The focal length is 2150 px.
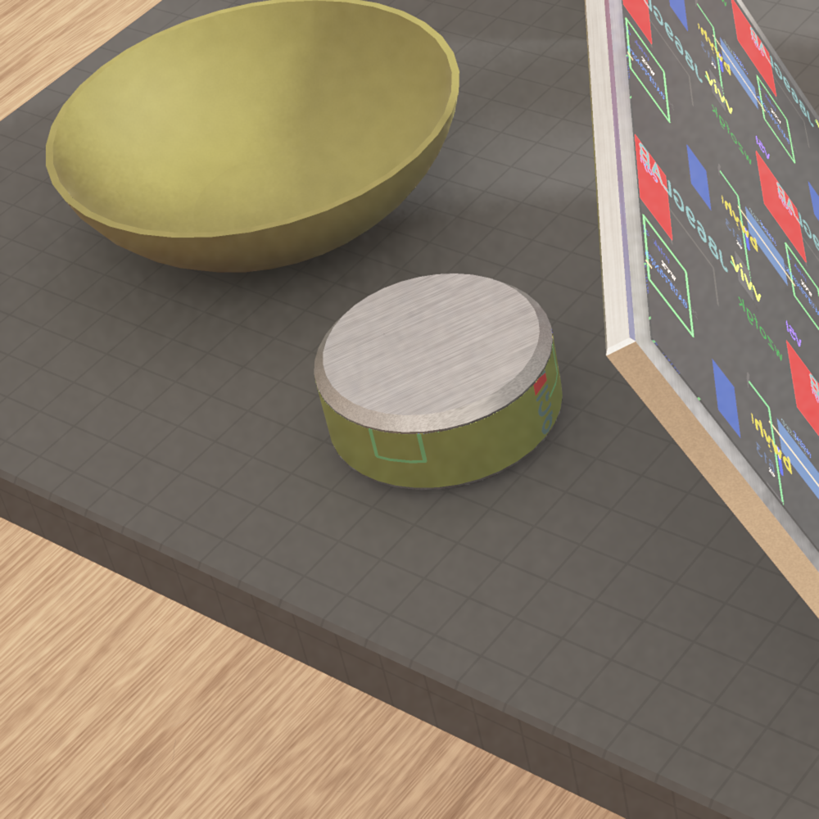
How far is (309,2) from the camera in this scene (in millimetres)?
921

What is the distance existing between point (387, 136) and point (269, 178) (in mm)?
53

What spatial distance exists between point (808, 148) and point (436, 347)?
0.509 ft

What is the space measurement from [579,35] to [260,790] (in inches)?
34.41

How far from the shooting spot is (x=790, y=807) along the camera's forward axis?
2.030 feet

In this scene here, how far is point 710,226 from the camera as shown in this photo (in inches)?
23.93

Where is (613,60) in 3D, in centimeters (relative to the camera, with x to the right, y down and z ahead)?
(5.7, -9.7, 59.7)

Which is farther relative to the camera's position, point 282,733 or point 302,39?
point 282,733

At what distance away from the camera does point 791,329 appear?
637mm

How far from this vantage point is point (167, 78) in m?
0.92

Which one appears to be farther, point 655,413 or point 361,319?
point 361,319

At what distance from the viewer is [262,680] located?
1.76 m

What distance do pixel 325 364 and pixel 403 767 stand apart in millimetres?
955

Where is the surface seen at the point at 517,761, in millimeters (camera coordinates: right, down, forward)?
(34, 112, 682)

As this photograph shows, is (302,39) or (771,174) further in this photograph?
(302,39)

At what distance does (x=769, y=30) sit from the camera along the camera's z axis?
929 mm

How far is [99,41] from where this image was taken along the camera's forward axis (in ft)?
8.53
